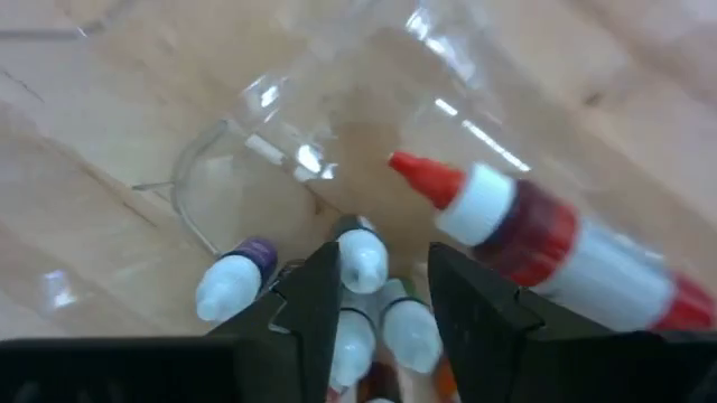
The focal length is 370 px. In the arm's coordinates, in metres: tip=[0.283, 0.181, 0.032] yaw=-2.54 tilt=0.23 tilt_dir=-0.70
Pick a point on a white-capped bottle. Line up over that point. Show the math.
White-capped bottle: pixel (364, 253)
Spot straight below the gripper: (391, 249)
Gap right in the picture ≈ -0.008 m
Gap up in the picture ≈ 0.001 m
Picture right, in the arm's axes = (cos(yaw), sin(yaw)) = (cos(-2.54), sin(-2.54)) = (-0.824, -0.566)
Picture up, in the arm's axes = (-sin(yaw), cos(yaw)) = (0.566, -0.824)
Move = gap right * picture right + gap up * picture up = -0.008 * (-0.824, -0.566) + 0.001 * (0.566, -0.824) = (0.007, 0.004) m
New position = tip + move = (0.283, 0.181) + (0.007, 0.004) = (0.290, 0.185) m
Distance to move = sqrt(0.007^2 + 0.004^2) = 0.008 m
Already lined up (within 0.02 m)? 0.008 < 0.02, so yes
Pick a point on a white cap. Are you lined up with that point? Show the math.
White cap: pixel (468, 219)
Spot straight below the gripper: (391, 249)
Gap right in the picture ≈ 0.025 m
Gap up in the picture ≈ 0.010 m
Picture right, in the arm's axes = (cos(yaw), sin(yaw)) = (cos(-2.54), sin(-2.54)) = (-0.824, -0.566)
Picture up, in the arm's axes = (-sin(yaw), cos(yaw)) = (0.566, -0.824)
Move = gap right * picture right + gap up * picture up = 0.025 * (-0.824, -0.566) + 0.010 * (0.566, -0.824) = (-0.015, -0.022) m
New position = tip + move = (0.283, 0.181) + (-0.015, -0.022) = (0.268, 0.159) m
Distance to move = sqrt((-0.015)^2 + (-0.022)^2) = 0.027 m
Lined up (within 0.02 m)? 0.027 >= 0.02, so no
